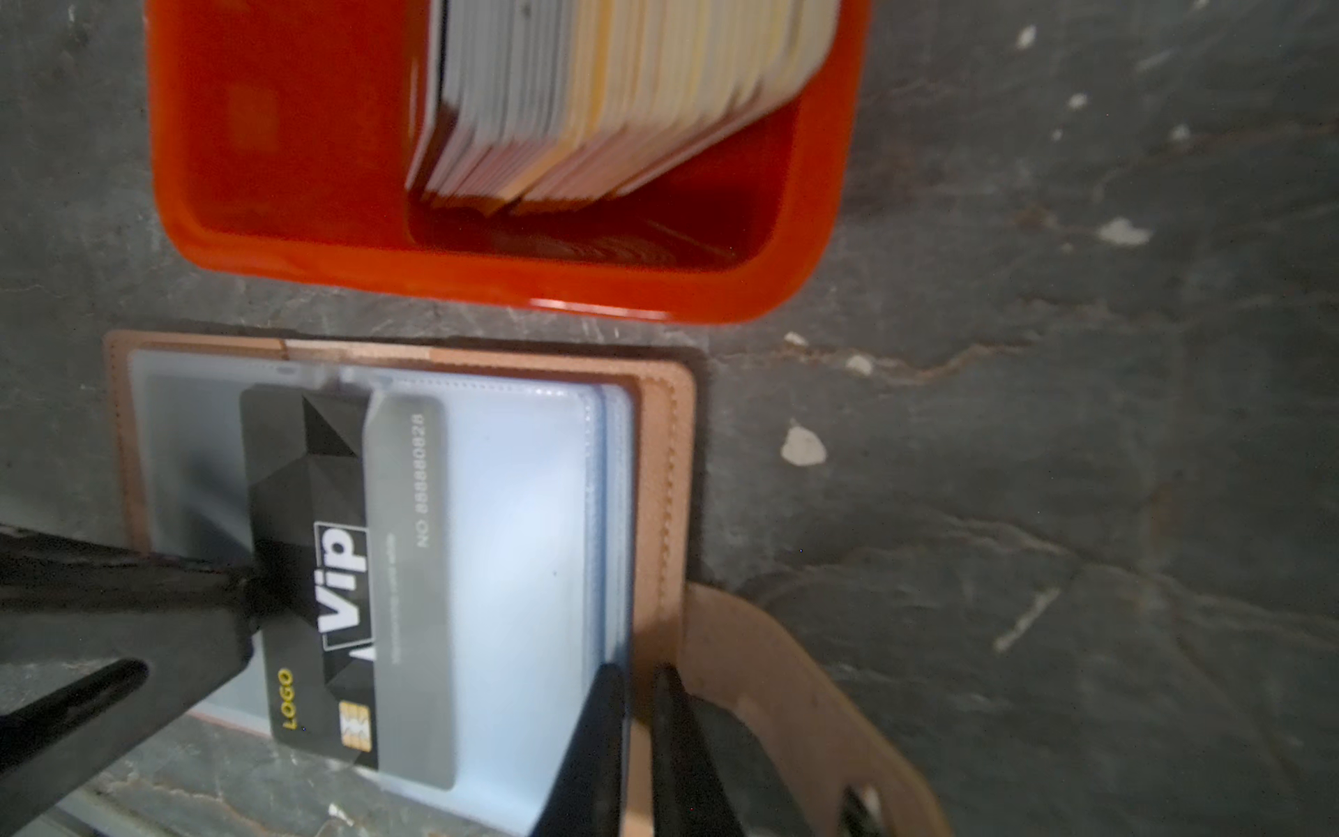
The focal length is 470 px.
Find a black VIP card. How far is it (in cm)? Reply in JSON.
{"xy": [300, 428], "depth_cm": 10.6}
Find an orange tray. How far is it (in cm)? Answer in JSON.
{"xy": [281, 85], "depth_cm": 7.6}
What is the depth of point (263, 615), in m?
0.115
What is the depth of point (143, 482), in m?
0.126
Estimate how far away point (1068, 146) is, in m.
0.071
